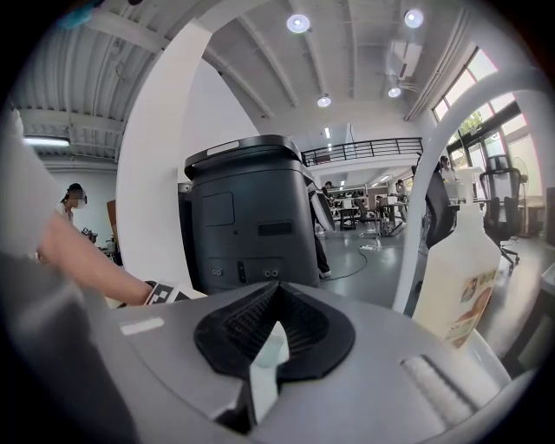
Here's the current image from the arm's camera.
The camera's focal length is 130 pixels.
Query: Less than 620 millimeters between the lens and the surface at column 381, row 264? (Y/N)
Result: N
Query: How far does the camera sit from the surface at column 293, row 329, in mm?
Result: 85 millimeters
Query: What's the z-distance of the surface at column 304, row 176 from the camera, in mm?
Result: 530 millimeters
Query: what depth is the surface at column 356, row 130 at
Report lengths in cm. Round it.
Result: 460 centimeters
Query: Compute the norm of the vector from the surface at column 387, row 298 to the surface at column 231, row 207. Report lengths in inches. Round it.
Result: 55 inches
